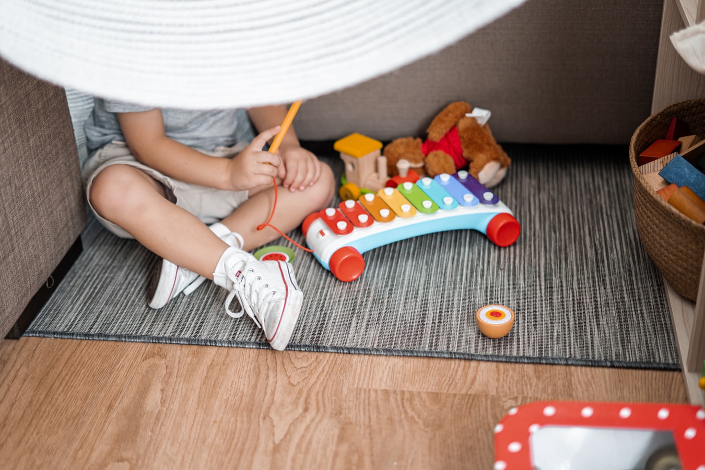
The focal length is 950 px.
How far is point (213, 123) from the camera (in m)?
1.352
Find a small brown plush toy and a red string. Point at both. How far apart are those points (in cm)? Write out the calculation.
Small brown plush toy: at (451, 148), depth: about 141.2 cm
Red string: at (275, 228), depth: about 131.0 cm
Gap across the image: about 28.0 cm
Depth gap = 141.2 - 131.0 = 10.2 cm
Straight-line distance = sqrt(gap across the image^2 + depth gap^2) = sqrt(28.0^2 + 10.2^2) = 29.8 cm
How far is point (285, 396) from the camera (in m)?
1.080
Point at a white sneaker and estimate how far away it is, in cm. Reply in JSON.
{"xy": [263, 294], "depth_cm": 114.0}
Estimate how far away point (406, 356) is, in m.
1.118
